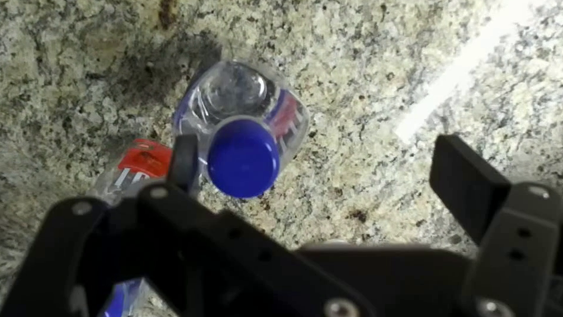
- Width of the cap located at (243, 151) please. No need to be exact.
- 0.03 m
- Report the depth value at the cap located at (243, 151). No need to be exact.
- 0.18 m
